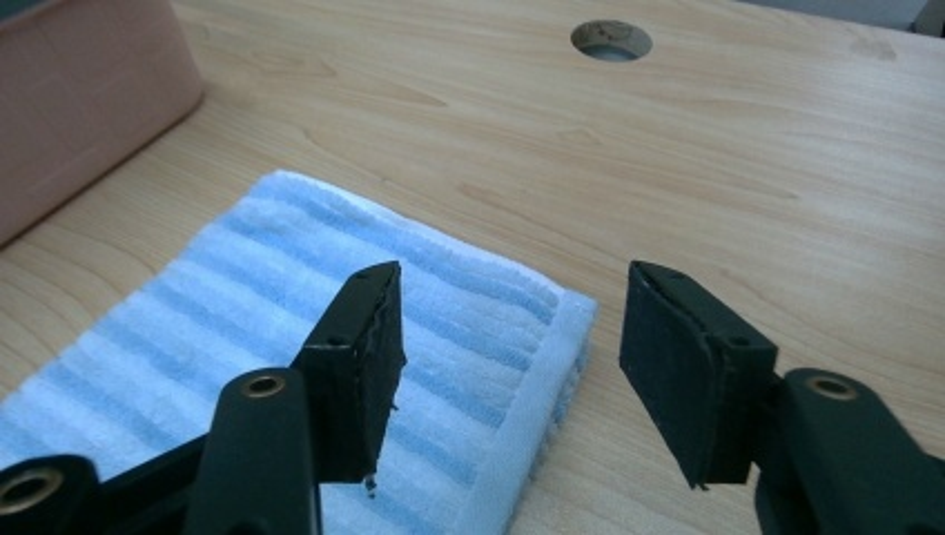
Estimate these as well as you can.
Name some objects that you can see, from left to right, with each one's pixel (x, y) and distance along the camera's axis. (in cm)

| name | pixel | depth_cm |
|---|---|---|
| pink plastic bin | [85, 85] | 20.3 |
| blue striped towel | [495, 351] | 15.2 |

